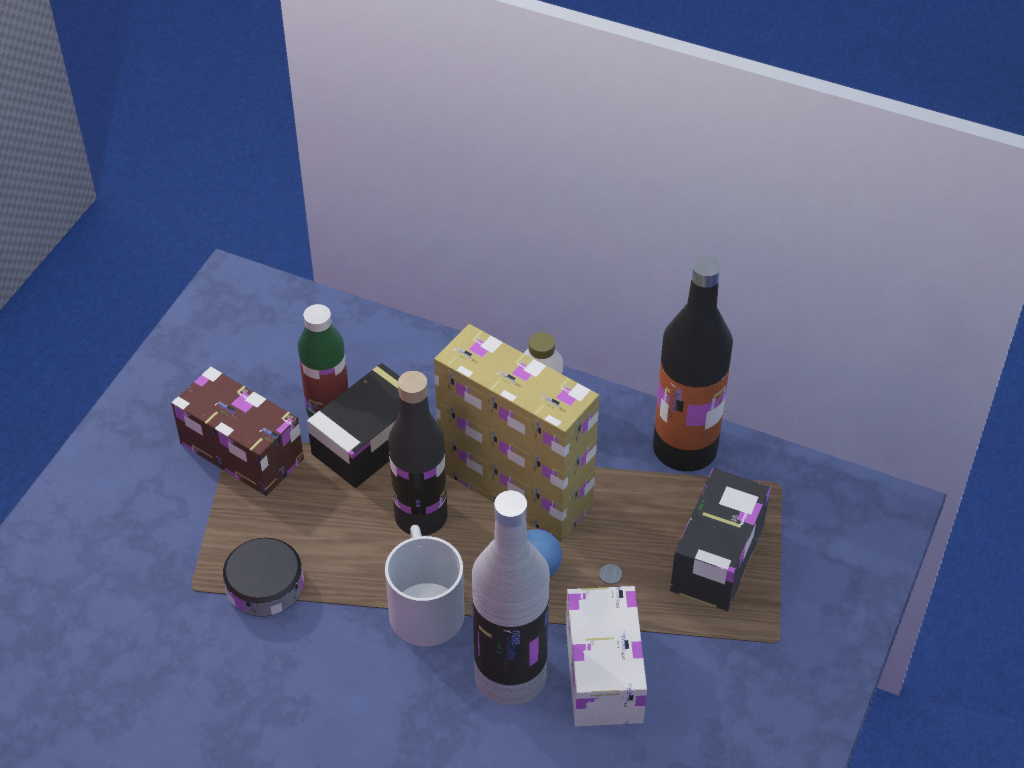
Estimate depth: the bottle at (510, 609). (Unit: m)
1.74 m
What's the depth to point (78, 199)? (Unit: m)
3.46 m
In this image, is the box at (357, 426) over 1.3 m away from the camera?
Yes
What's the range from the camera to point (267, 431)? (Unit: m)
2.02 m
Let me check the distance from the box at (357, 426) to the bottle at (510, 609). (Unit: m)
0.38 m
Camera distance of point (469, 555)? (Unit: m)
2.00 m
